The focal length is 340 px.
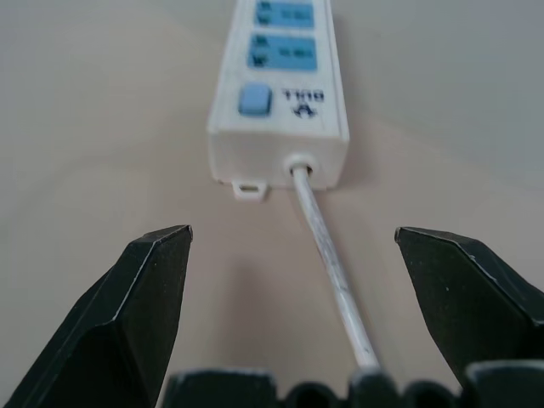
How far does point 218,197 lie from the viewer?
0.564 feet

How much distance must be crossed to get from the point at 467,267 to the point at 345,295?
65mm

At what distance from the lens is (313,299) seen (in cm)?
14.0

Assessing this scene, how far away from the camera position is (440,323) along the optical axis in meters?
0.081

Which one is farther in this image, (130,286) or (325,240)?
(325,240)

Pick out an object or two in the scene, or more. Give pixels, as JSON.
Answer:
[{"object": "thin cord", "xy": [327, 260]}]

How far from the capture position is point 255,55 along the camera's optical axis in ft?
0.560

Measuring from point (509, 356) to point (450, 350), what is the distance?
18 millimetres

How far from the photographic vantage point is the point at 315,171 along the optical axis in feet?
0.520

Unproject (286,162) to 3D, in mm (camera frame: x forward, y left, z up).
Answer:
(154, -9, 19)

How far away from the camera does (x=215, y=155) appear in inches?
5.95

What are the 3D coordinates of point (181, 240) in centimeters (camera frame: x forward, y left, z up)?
(9.6, 2.4, -1.0)

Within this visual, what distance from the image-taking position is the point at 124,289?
63 mm

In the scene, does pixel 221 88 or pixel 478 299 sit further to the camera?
pixel 221 88

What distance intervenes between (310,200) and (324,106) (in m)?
0.043

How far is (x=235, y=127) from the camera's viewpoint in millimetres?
141

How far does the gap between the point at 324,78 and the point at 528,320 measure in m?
0.136
